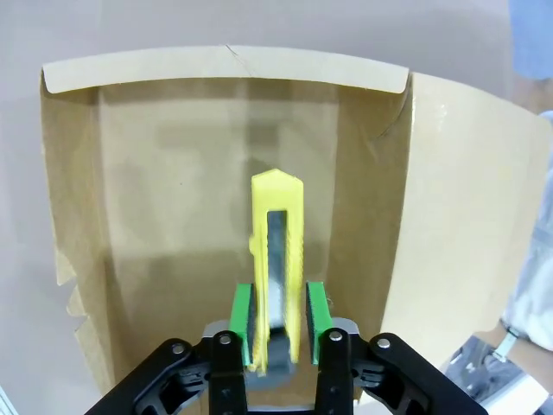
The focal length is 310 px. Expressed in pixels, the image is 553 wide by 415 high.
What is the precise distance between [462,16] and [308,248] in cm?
28.0

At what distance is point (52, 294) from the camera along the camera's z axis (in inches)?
8.13

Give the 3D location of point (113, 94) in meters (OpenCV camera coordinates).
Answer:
(-0.111, -0.082, 0.183)

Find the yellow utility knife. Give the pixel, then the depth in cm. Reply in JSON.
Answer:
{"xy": [278, 225], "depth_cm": 12.6}

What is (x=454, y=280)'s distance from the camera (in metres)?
0.203

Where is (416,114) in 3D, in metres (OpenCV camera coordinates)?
(0.075, -0.053, 0.150)

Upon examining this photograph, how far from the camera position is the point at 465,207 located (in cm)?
18.4

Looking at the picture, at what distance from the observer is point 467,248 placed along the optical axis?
198 mm

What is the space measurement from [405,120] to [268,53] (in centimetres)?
8.2

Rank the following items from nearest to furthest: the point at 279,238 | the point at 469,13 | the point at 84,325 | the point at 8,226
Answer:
the point at 279,238
the point at 84,325
the point at 8,226
the point at 469,13

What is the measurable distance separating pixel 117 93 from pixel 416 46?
0.244 meters

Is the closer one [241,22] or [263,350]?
[263,350]

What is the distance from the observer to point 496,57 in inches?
10.04

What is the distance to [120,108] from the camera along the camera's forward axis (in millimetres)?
188

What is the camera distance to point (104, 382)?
0.160 meters

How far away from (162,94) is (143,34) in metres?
0.047

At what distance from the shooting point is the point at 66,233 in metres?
0.135
